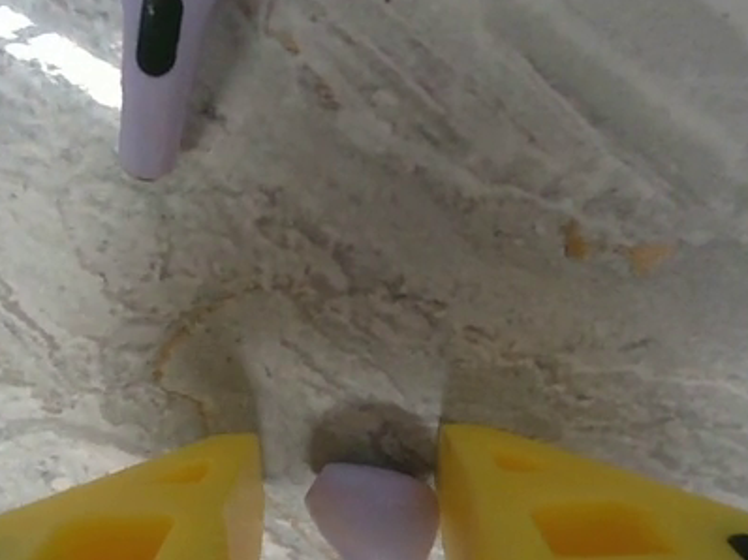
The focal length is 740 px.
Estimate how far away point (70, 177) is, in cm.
7.8
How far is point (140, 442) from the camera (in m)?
0.10
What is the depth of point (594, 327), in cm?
8.2
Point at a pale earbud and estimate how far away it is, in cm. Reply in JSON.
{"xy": [374, 513], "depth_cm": 8.8}
